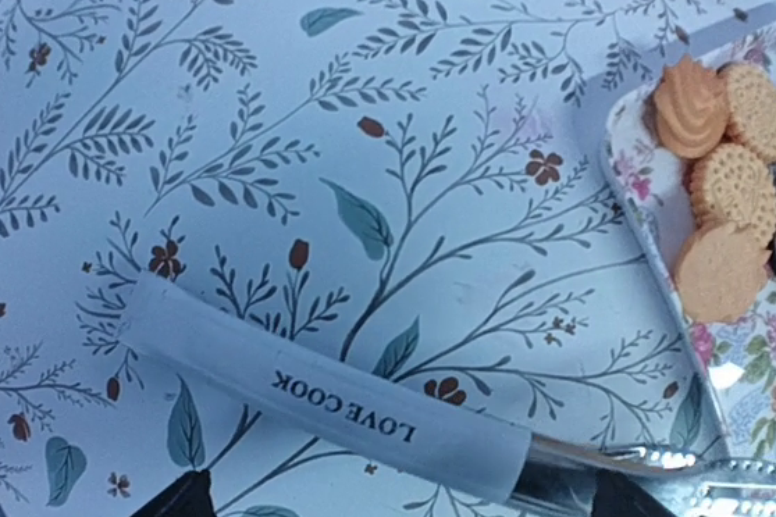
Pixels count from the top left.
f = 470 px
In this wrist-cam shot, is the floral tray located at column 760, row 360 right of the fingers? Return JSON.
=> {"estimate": true}
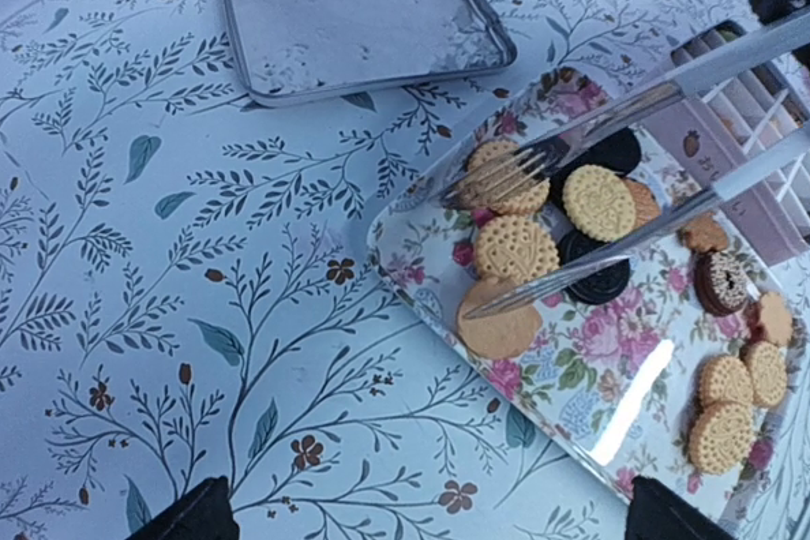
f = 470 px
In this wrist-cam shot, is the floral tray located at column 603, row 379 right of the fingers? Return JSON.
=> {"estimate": true}
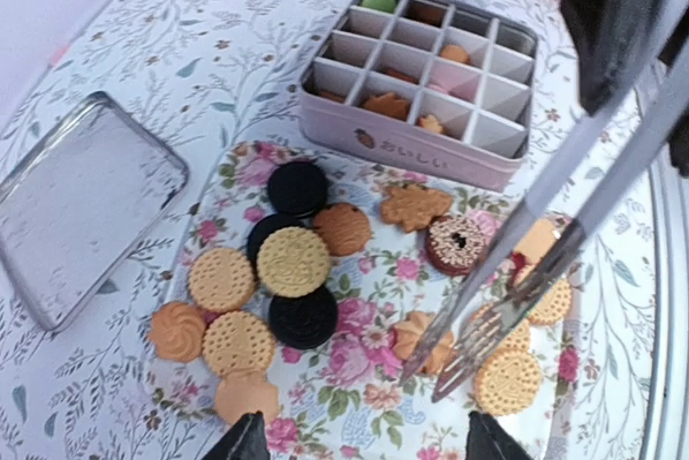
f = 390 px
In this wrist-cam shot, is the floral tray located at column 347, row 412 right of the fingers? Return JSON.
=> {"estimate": false}
